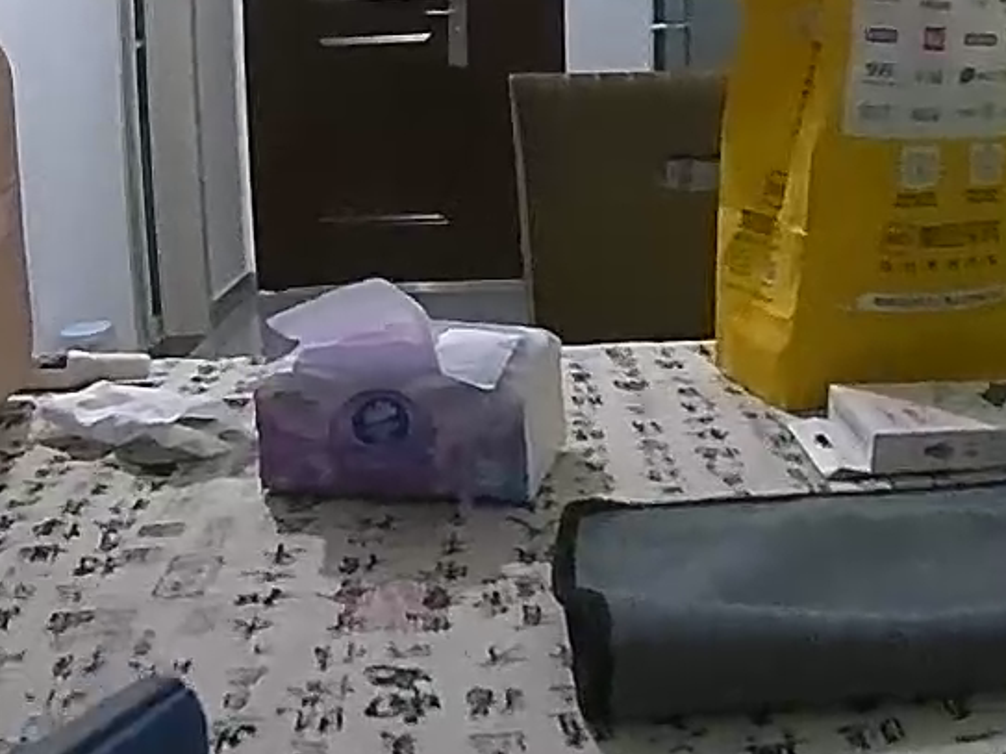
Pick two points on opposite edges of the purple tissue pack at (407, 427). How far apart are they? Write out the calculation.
Actual span ≈ 9.3 cm
Endpoints: (404, 497), (414, 301)
Span in pixels = sqrt((414 - 404)^2 + (497 - 301)^2) = 196 px
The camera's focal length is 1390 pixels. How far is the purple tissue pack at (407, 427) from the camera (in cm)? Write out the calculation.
Distance = focal length * actual span / span in pixels = 1390 * 9.3 / 196 = 66.0 cm
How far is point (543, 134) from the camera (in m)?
1.486
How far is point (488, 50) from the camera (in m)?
4.916
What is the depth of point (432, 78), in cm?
491.7
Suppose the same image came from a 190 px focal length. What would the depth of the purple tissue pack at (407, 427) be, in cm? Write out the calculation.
Distance = focal length * actual span / span in pixels = 190 * 9.3 / 196 = 9.0 cm
